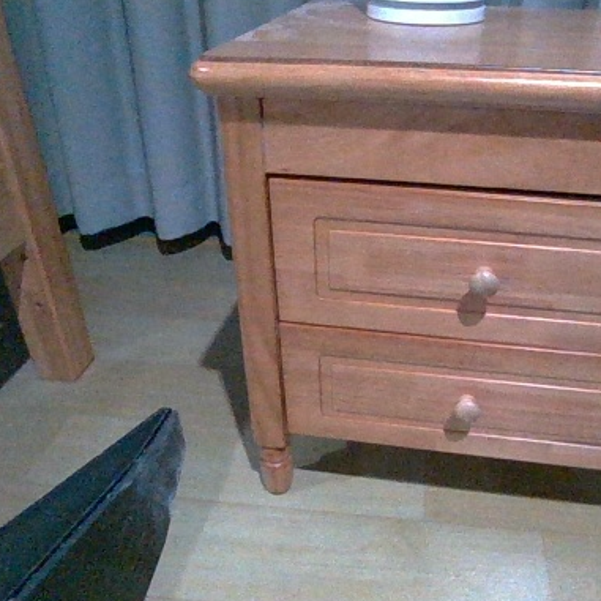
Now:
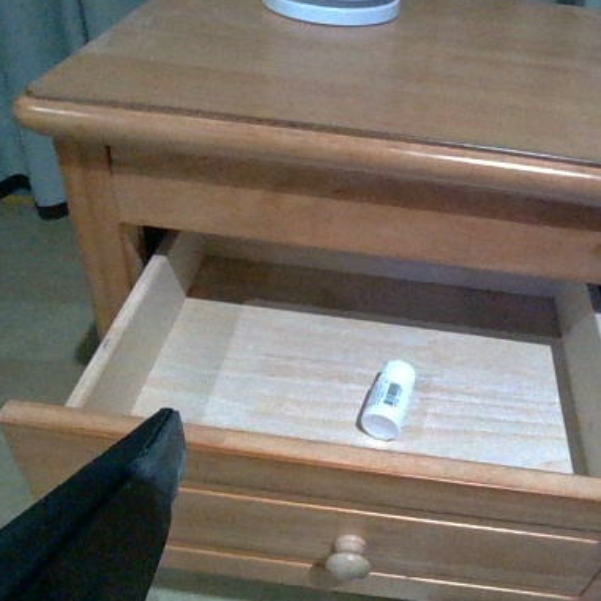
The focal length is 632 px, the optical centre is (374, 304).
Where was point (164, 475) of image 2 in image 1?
on the gripper
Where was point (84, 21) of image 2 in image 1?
hidden
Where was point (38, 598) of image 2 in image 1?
on the gripper
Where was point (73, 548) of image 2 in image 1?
on the gripper
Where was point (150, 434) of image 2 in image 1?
on the gripper
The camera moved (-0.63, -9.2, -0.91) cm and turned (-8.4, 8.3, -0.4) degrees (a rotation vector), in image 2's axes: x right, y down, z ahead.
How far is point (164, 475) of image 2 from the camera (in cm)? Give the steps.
Same point in image 1: it moves with the camera, so can't triangulate
Estimated depth: about 9.4 cm
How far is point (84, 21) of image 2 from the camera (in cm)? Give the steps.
Same point in image 1: hidden, so can't triangulate
Estimated depth: about 92.1 cm
